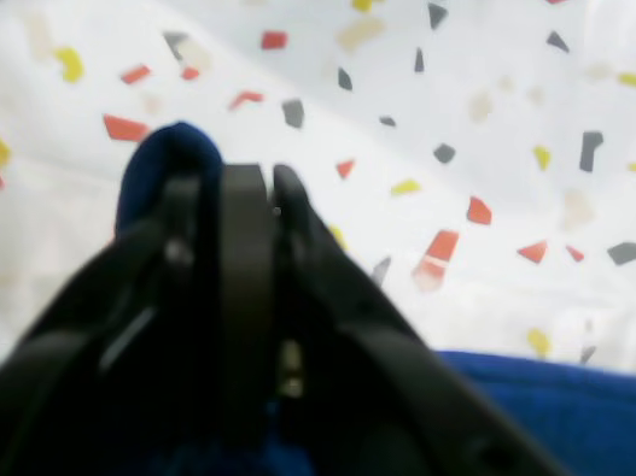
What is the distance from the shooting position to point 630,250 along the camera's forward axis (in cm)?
21.3

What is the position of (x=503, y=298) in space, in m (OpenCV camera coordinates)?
(0.053, 0.018, 0.202)

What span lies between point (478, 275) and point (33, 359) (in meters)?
0.153

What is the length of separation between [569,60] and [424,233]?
0.078m

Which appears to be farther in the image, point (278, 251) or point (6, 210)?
point (6, 210)

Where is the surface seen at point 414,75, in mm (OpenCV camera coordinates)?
(29, -52, 215)

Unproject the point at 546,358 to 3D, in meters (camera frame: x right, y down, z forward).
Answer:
(0.065, 0.035, 0.200)

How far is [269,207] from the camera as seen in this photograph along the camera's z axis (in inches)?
4.29

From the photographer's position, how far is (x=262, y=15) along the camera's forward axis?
212 millimetres

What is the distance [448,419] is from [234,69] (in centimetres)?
16.0

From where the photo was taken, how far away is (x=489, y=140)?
214mm

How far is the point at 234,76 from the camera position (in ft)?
0.673

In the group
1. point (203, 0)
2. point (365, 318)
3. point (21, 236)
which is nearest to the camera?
point (365, 318)

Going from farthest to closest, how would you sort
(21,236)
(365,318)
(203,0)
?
1. (203,0)
2. (21,236)
3. (365,318)

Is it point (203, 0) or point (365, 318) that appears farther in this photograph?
point (203, 0)

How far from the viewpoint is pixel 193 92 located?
0.661 ft

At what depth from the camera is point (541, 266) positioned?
207 millimetres

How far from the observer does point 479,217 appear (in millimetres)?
207

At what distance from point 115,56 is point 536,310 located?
14.9 centimetres

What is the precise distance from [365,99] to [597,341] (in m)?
0.100

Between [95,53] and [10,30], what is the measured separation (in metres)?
0.027

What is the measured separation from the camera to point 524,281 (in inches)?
8.05

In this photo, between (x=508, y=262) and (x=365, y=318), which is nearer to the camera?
(x=365, y=318)
